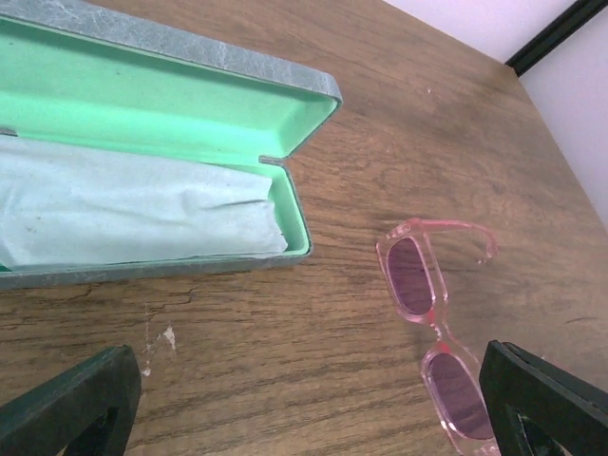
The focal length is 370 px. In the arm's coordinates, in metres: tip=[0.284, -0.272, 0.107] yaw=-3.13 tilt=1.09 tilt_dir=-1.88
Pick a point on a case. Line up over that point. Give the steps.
Case: pixel (96, 76)
Spot straight below the gripper: (198, 409)
Gap right in the image ≈ -0.078 m
Gap up in the image ≈ 0.113 m
Image right, in the arm's axes = (cos(yaw), sin(yaw)) = (cos(-3.13), sin(-3.13)) = (-1.000, -0.012)
Image up, in the arm's axes = (-sin(yaw), cos(yaw)) = (0.012, -1.000)
Move = gap right × image right + gap up × image up = -0.078 × (-1.000, -0.012) + 0.113 × (0.012, -1.000) = (0.079, -0.112) m
Goal = tip + move = (0.284, -0.272) + (0.079, -0.112) = (0.363, -0.384) m
Distance to move = √(0.079² + (-0.112)²) = 0.137 m
Already lined up (within 0.02 m)? 0.137 ≥ 0.02, so no
